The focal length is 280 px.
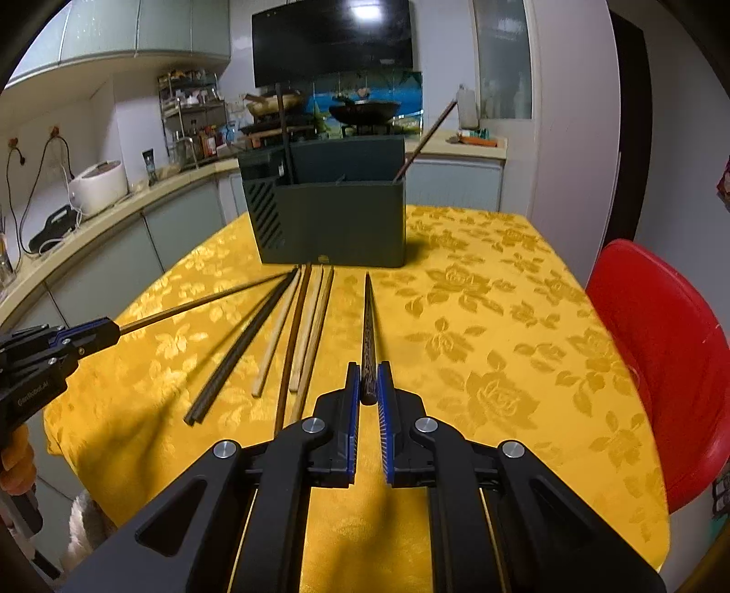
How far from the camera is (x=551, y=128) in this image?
528 mm

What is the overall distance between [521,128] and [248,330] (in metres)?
0.91

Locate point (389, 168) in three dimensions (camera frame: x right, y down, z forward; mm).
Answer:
(31, -167, 322)

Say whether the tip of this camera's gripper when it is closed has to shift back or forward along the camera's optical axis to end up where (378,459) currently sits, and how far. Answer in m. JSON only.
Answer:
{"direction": "forward", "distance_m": 0.036}

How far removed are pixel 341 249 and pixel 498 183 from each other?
84.1 centimetres

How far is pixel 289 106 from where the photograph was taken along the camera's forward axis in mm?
1017

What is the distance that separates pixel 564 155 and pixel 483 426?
797 mm

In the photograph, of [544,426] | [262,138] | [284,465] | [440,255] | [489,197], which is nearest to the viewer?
[284,465]

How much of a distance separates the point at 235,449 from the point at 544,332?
28.8 centimetres

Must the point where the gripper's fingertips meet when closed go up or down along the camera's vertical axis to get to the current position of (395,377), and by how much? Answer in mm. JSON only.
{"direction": "down", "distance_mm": 24}

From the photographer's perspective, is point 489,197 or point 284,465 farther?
point 489,197

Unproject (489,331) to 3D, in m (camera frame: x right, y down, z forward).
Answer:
(0.124, 0.028, 0.257)

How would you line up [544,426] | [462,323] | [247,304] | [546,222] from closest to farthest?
[544,426] → [462,323] → [247,304] → [546,222]

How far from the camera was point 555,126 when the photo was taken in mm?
519

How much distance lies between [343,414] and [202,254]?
490 millimetres

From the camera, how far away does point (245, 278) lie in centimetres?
37.1

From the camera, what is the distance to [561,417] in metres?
0.17

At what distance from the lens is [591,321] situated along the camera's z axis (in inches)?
9.82

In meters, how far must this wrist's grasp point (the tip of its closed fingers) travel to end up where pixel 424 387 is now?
0.10

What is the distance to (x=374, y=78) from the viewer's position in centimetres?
113.9

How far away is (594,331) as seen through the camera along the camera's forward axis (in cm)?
23.6

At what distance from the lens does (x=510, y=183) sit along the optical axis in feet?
2.65

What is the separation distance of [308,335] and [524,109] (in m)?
0.91

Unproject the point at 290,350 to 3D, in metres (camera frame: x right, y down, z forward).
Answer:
(-0.068, 0.043, 0.250)

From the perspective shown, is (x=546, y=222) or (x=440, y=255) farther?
(x=546, y=222)

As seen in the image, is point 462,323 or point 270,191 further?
point 270,191

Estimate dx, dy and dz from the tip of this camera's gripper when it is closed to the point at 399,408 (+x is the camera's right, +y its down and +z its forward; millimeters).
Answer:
(11, -1, -40)
